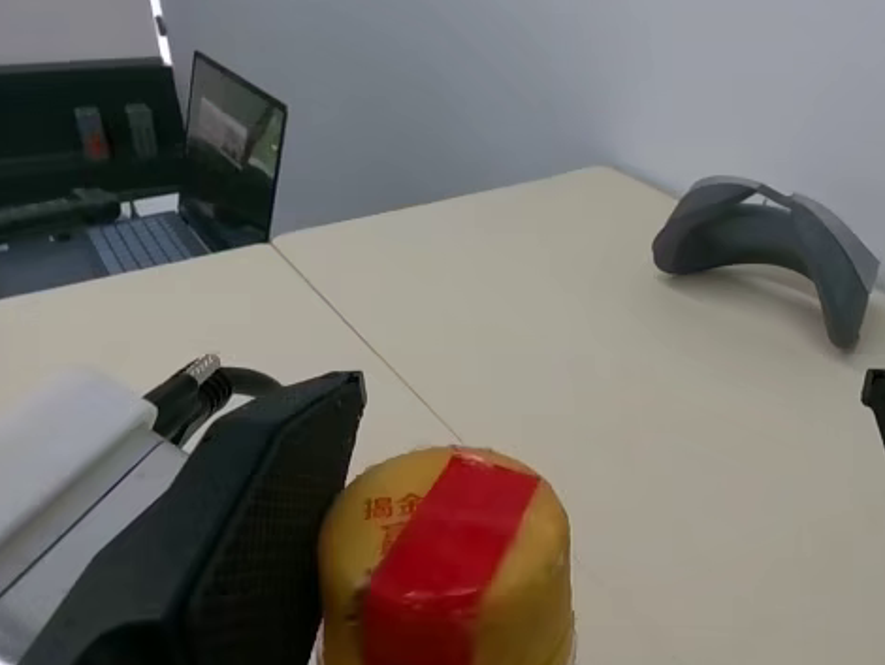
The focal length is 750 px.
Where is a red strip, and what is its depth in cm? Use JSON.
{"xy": [428, 586], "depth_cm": 7.4}
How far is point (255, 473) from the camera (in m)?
0.069
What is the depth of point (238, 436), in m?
0.074
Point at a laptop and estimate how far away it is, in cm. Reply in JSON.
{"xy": [236, 121], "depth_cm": 87.5}
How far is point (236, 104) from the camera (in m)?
0.870
